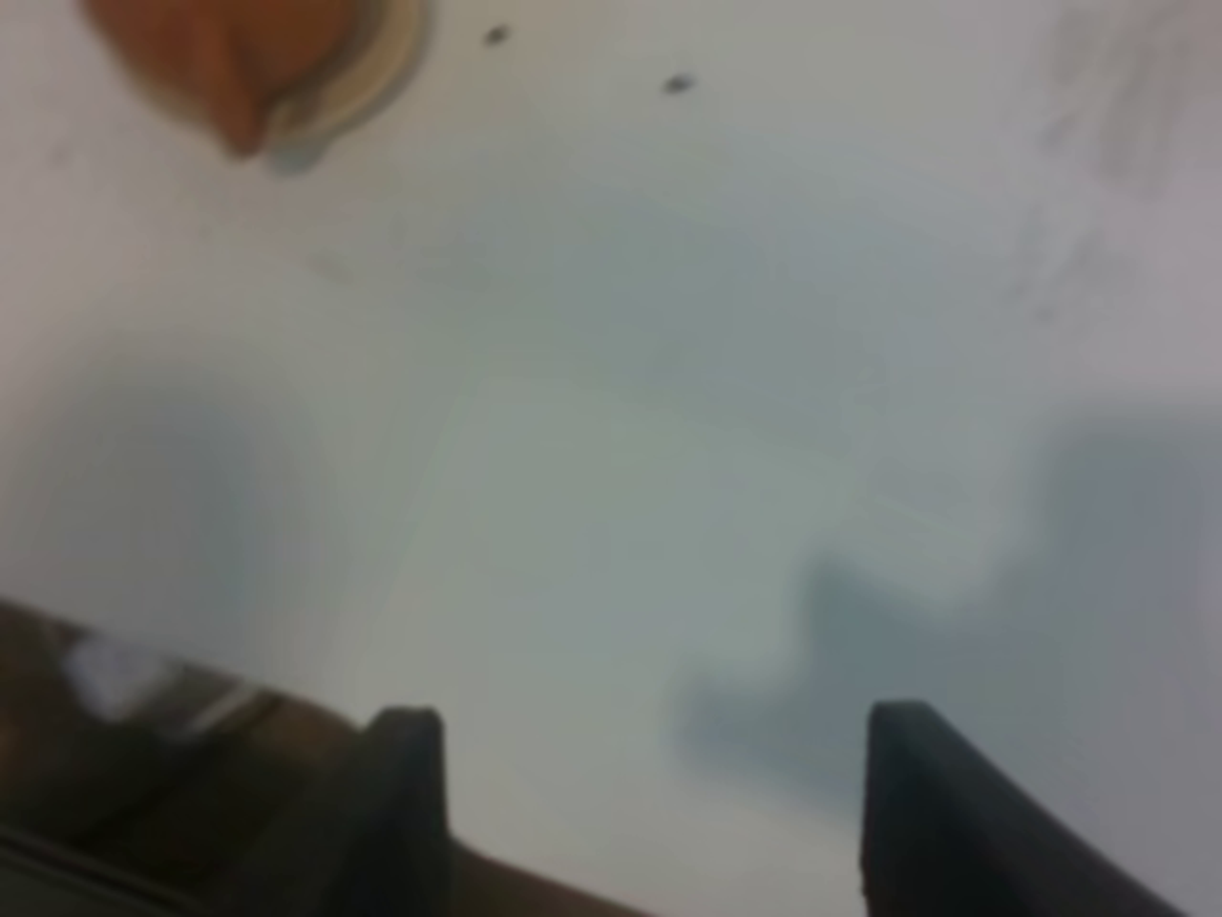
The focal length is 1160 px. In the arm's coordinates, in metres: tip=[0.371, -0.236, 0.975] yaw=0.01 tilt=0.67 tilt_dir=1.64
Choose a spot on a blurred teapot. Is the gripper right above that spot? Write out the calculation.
Blurred teapot: at (230, 48)
Spot straight below the gripper: (638, 770)
Gap right in the image ≈ -0.118 m
Gap up in the image ≈ 0.207 m
Image right, in the arm's axes = (cos(yaw), sin(yaw)) = (cos(0.01), sin(0.01)) = (1.000, 0.010)
Image up, in the arm's axes = (-sin(yaw), cos(yaw)) = (-0.010, 1.000)
Move = gap right · image right + gap up · image up = -0.118 · (1.000, 0.010) + 0.207 · (-0.010, 1.000) = (-0.120, 0.206) m
New position = tip + move = (0.371, -0.236) + (-0.120, 0.206) = (0.251, -0.030) m
Length of the move = √((-0.120)² + 0.206²) = 0.238 m
Lined up (within 0.02 m)? 0.238 ≥ 0.02, so no
